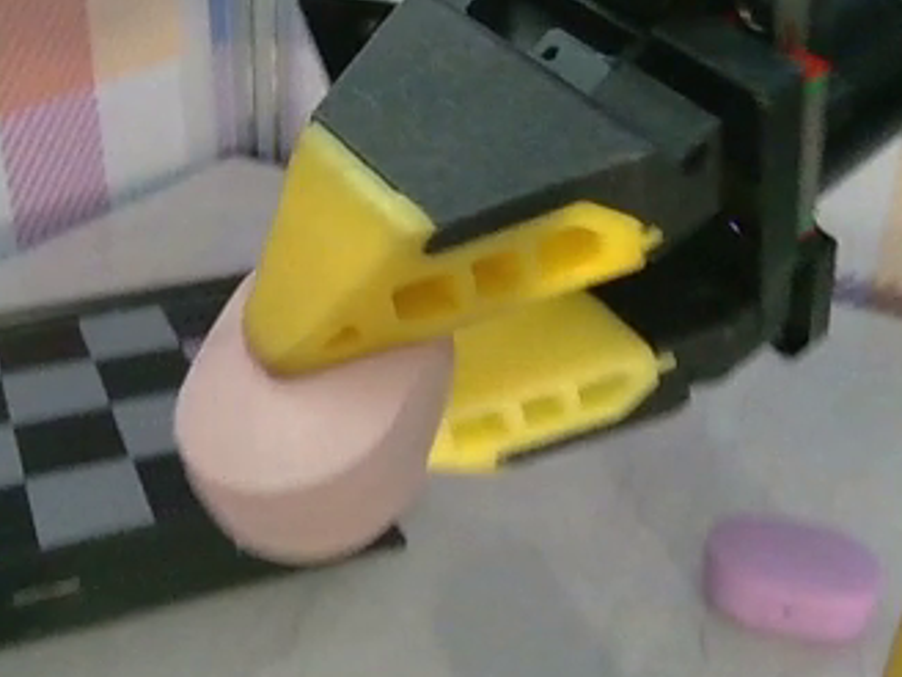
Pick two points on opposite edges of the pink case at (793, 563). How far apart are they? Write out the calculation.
True span: about 4.1 cm
Opposite edges: (779, 635), (801, 524)
Apparent span = sqrt((801 - 779)^2 + (635 - 524)^2) = 113 px
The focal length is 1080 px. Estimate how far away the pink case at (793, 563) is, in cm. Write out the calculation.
Distance from the camera = focal length * true span / apparent span = 1080 * 4.1 / 113 = 39.2 cm
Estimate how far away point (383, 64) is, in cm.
18.3
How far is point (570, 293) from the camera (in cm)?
20.0
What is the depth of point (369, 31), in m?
0.245
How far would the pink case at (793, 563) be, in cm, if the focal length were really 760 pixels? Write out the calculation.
Distance from the camera = focal length * true span / apparent span = 760 * 4.1 / 113 = 27.6 cm
